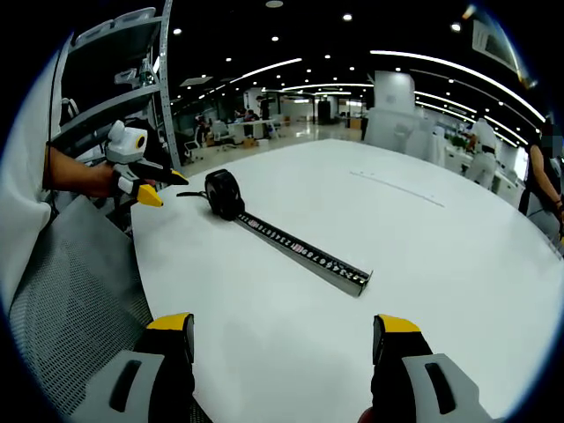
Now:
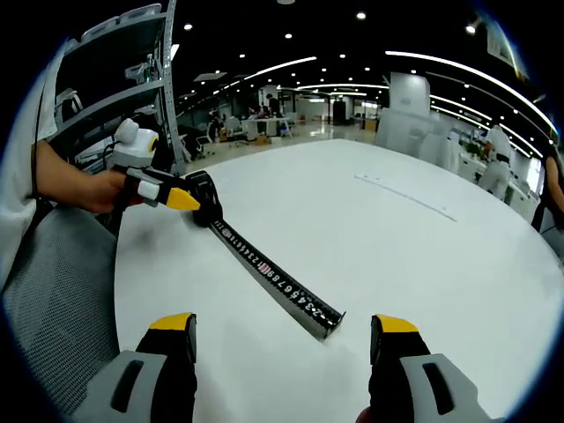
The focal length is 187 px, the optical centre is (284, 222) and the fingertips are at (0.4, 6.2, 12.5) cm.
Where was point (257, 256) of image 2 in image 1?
[289, 239]
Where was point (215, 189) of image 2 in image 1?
[237, 186]
